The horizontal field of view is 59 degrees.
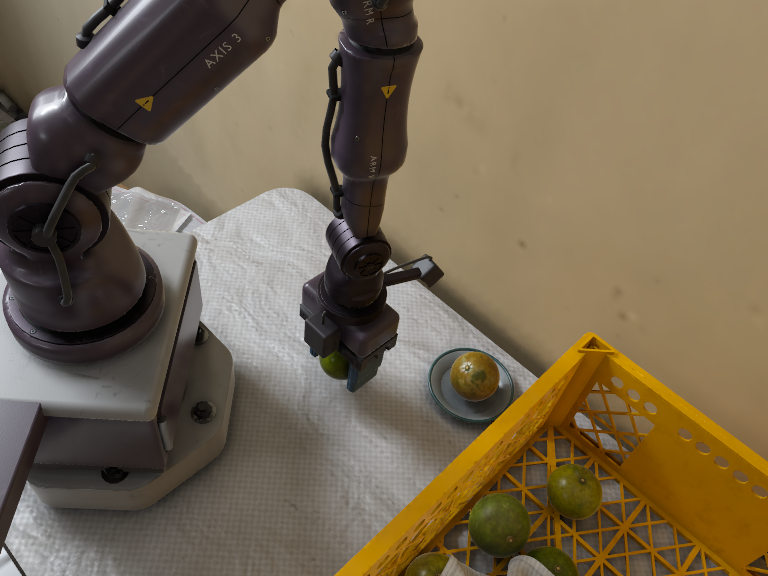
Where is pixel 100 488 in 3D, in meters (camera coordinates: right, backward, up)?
(-0.265, -0.630, -0.187)

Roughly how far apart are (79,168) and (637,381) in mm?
526

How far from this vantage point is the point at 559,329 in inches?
31.15

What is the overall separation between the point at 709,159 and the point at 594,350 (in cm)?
20.9

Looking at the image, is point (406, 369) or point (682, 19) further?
point (406, 369)

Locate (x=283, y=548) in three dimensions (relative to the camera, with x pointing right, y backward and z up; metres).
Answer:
(-0.098, -0.660, -0.255)

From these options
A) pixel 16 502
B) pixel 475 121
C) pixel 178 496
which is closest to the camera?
pixel 16 502

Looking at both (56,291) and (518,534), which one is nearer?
(56,291)

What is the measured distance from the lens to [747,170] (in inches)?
21.42

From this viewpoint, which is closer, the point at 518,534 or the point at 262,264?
the point at 518,534

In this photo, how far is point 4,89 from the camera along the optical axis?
76.20 inches

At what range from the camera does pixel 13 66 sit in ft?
5.81

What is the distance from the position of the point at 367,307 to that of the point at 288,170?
461mm

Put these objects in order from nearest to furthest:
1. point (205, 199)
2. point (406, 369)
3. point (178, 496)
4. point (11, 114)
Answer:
point (178, 496), point (406, 369), point (205, 199), point (11, 114)

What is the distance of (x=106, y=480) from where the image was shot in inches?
24.96

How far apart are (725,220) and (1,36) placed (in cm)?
180.1

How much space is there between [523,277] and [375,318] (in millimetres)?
220

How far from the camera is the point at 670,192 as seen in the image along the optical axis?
0.60 metres

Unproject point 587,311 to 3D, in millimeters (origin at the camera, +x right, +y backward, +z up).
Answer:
(225, -745, -26)

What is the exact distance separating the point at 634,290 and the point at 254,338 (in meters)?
0.44

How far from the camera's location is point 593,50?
587 mm

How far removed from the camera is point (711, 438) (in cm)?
62.9

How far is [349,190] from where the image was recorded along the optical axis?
0.55m
